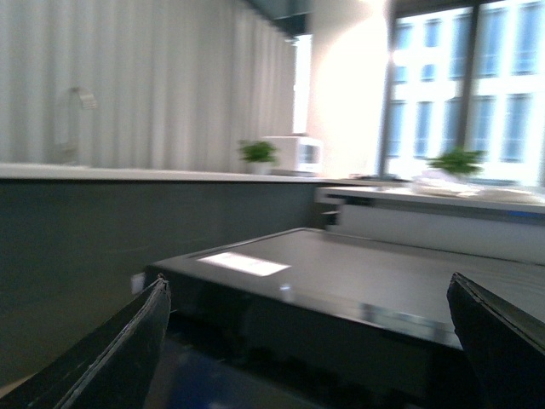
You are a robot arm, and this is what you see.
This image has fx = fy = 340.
Prompt: Check whether the distance from the camera to the spot at pixel <326, 198> exceeds 40 centimetres.
Response: Yes

Prompt: Is the spot at pixel <238, 290> at less than 28 centimetres from the camera?
Response: No

Prompt: For my depth test, please say which of the spot at pixel <65, 396> and the spot at pixel <149, 325> is the farther object. Reply in plain English.
Response: The spot at pixel <149, 325> is further away.

Prompt: What's the straight distance from the spot at pixel <65, 396> over to the spot at pixel <410, 330> in centimeters? Reply in plain English.
Response: About 32 centimetres, straight-line.

